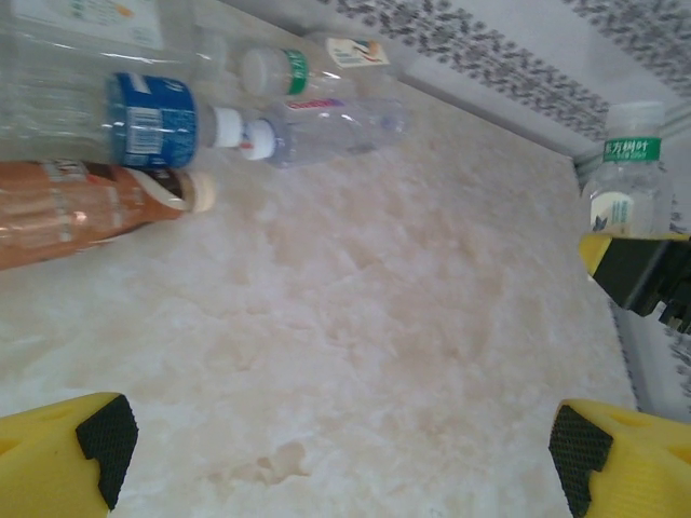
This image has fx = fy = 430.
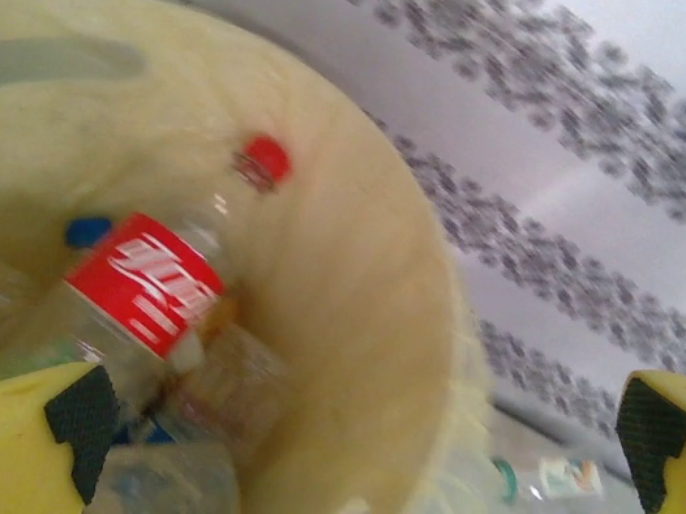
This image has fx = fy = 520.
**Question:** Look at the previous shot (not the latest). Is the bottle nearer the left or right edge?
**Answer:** left

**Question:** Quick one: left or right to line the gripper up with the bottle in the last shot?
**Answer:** left

